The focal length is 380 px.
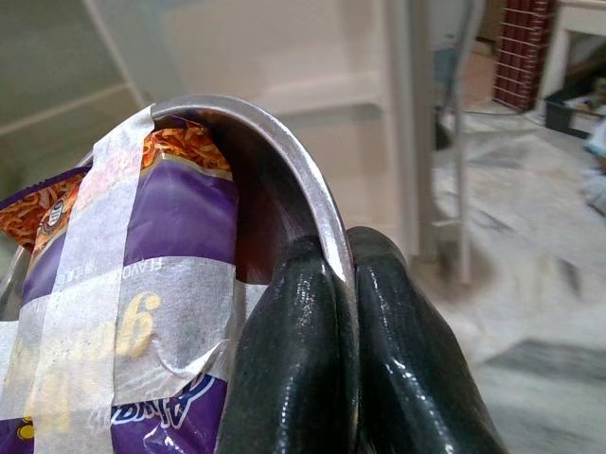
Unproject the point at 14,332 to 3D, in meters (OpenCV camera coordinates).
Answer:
(-0.102, 0.038, 0.133)

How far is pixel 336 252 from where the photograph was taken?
0.251 ft

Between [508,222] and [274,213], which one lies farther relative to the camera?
[508,222]

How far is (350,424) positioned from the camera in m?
0.063

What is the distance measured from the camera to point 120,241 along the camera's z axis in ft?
0.365

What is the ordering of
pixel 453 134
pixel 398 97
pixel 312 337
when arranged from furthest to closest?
1. pixel 453 134
2. pixel 398 97
3. pixel 312 337

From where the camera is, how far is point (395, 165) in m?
0.582

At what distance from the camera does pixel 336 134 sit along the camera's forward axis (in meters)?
0.560

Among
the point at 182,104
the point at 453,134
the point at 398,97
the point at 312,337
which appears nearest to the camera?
the point at 312,337

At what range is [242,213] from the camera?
136 mm

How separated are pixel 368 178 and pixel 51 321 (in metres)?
0.544

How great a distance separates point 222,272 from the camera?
108 mm

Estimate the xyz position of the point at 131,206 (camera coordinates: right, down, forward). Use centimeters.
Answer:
(-5.3, -0.5, 11.6)

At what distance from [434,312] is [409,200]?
57.9cm

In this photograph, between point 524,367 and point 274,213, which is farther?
point 524,367

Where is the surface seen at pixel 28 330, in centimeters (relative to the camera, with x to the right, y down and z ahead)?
(-8.8, 3.4, 12.1)

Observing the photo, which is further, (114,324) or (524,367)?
(524,367)

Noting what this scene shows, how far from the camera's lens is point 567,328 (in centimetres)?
86.1

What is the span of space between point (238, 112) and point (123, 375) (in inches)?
3.18

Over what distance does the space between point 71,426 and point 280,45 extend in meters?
0.506

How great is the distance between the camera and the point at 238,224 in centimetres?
13.6

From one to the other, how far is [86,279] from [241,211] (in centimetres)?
5.3
